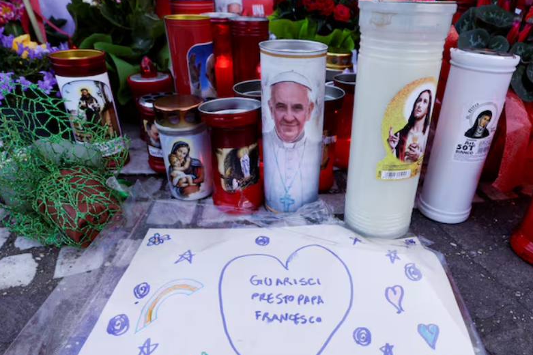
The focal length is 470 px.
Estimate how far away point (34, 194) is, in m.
0.450
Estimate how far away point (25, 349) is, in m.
0.356
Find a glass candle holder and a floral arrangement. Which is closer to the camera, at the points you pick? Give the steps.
Glass candle holder: pixel (393, 109), depth ≈ 41.7 cm
Floral arrangement: pixel (318, 12), depth ≈ 65.9 cm
Comparison: 41.7 < 65.9
Closer to the camera: glass candle holder
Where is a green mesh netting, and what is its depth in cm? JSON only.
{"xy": [43, 165], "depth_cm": 47.7}
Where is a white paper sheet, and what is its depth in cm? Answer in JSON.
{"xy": [276, 335], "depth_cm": 36.9}
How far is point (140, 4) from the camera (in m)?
0.656
